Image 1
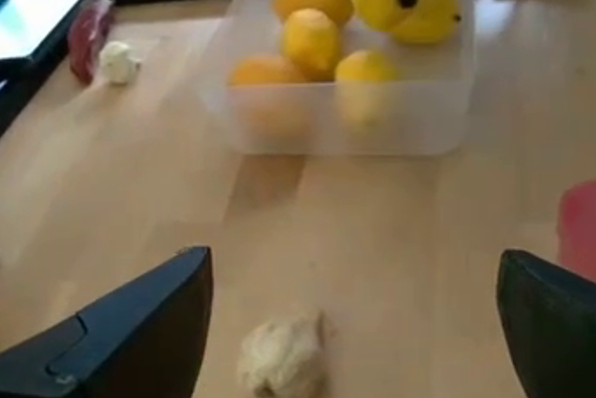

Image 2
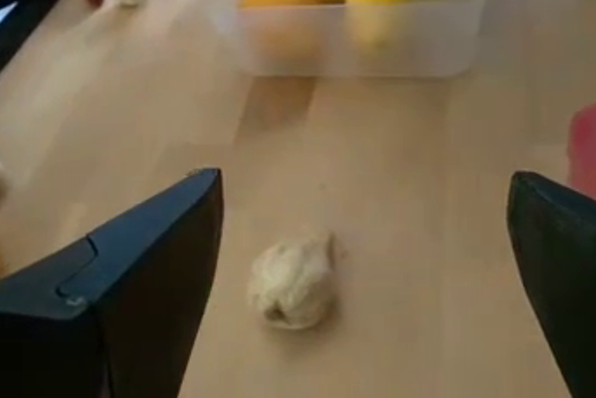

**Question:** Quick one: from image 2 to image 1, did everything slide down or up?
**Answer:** Down

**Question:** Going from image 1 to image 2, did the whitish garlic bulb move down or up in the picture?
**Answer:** Up

